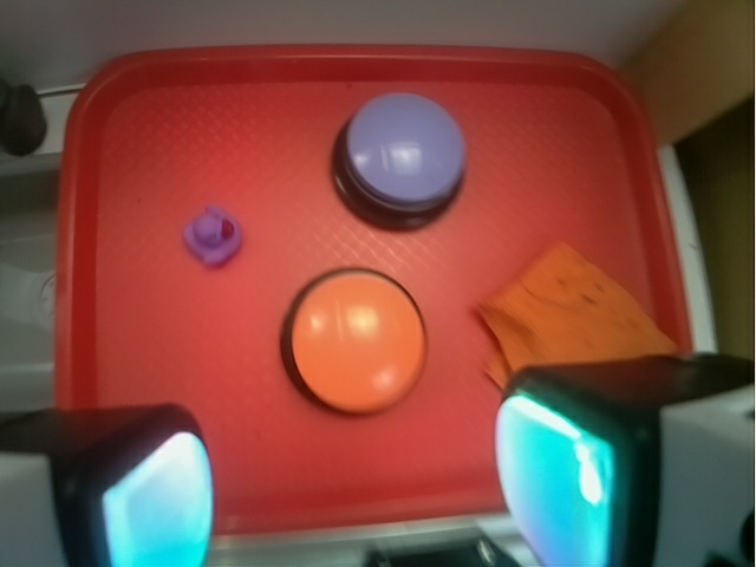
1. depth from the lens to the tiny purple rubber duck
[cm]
22.4 centimeters
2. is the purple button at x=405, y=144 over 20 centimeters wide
no
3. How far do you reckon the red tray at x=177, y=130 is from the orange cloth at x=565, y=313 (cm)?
27.5 centimeters
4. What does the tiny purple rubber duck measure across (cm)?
2.9 centimeters
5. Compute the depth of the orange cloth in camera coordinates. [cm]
23.6 centimeters
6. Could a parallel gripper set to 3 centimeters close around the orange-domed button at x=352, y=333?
no
